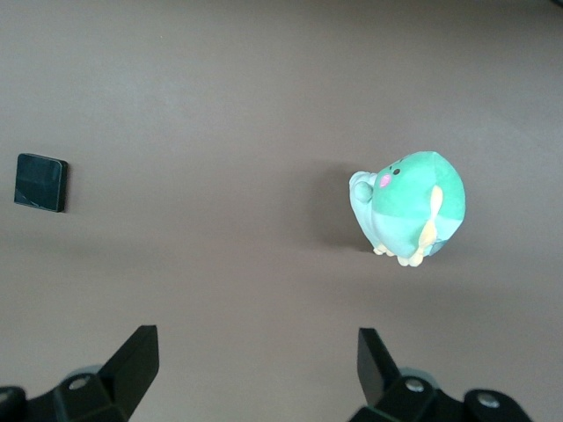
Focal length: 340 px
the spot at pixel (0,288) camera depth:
0.583 m
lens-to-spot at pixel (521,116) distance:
0.518 m
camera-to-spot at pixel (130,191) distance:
0.553 m
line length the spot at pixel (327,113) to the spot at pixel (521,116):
0.297 m
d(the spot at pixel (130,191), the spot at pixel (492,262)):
0.602 m
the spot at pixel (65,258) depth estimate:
0.572 m
